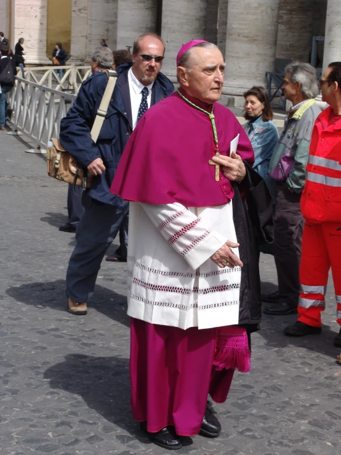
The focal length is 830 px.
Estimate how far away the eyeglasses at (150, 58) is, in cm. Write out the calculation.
Endpoints: (139, 55), (163, 58)
Physical span ≈ 15.6 cm
Span in the image = √((163 - 139)² + (58 - 55)²) = 24 px
Distance from the camera = focal length · physical span / span in the image = 830 · 15.6 / 24 = 539.5 cm
